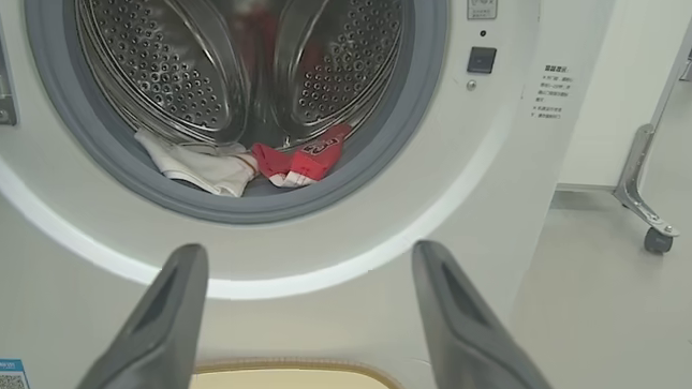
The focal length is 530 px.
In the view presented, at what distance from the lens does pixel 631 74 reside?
3.640ft

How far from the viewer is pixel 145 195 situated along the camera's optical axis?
0.443 meters

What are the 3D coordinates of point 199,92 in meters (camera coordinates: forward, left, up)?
(0.735, 0.213, 0.143)

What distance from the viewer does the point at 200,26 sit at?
0.692 metres

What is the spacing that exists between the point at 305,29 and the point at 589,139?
0.758 metres

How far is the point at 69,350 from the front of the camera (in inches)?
19.24

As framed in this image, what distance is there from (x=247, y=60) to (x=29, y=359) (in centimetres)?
45.3

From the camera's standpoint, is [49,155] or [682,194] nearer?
[49,155]

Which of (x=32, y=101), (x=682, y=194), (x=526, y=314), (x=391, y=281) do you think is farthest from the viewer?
(x=682, y=194)

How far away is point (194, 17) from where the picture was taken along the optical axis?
684mm

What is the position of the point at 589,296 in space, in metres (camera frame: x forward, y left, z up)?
(0.977, -0.425, -0.182)

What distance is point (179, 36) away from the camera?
2.268 ft

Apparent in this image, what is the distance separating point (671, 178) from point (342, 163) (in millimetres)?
1372

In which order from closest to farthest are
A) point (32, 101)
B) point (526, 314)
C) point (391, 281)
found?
point (32, 101)
point (391, 281)
point (526, 314)

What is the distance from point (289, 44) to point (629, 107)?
802mm

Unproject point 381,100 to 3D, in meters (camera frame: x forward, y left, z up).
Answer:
(0.470, -0.030, 0.082)

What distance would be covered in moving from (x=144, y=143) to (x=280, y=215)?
145 mm

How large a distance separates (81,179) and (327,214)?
218 millimetres

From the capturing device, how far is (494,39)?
1.402 feet

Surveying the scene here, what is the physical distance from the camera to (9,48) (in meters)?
0.367

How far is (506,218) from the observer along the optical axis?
495mm

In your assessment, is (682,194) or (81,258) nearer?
(81,258)

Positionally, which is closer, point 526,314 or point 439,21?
point 439,21
